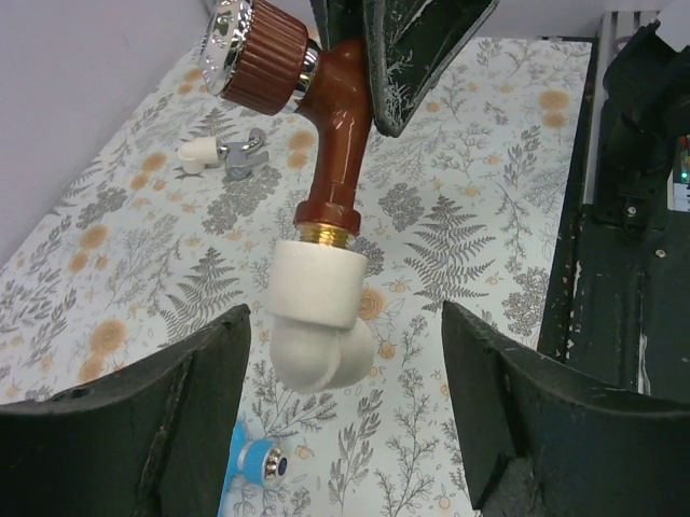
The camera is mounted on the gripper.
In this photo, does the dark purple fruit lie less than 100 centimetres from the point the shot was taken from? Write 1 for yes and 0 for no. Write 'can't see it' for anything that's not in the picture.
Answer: can't see it
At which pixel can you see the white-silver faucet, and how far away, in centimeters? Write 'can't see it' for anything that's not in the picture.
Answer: 226,155, 59.9 centimetres
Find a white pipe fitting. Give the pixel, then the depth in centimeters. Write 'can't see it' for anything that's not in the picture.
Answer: 315,323, 14.9 centimetres
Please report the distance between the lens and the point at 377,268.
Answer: About 48.5 centimetres.
